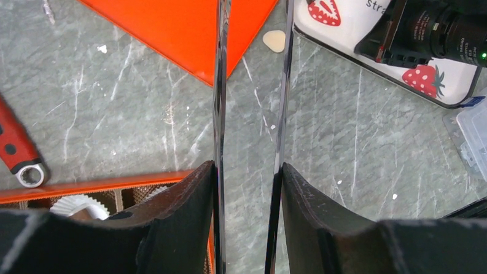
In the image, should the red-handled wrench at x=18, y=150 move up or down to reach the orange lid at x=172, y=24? up
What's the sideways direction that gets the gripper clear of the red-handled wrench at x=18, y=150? right
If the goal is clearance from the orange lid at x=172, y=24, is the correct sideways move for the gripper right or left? right
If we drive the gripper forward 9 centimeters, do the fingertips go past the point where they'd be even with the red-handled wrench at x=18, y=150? no
